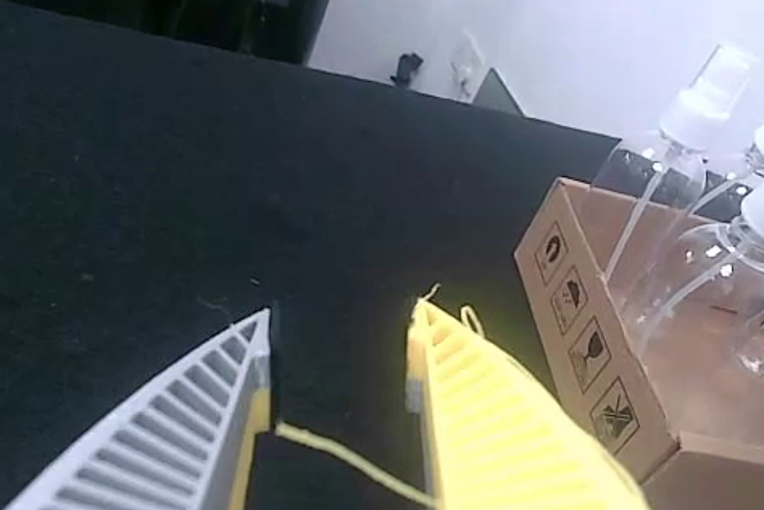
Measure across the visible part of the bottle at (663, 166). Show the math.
True size ~ 3.8 cm
Edges: (626, 139), (702, 194)
Apparent size = sqrt((702 - 626)**2 + (194 - 139)**2) = 94 px
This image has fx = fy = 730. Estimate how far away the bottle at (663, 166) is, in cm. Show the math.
Depth = focal length * true size / apparent size = 730 * 3.8 / 94 = 29.5 cm
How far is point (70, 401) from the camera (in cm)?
23.4
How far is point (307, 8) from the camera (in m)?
1.708
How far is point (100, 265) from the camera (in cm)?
28.0
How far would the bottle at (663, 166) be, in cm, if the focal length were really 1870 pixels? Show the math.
Depth = focal length * true size / apparent size = 1870 * 3.8 / 94 = 75.6 cm
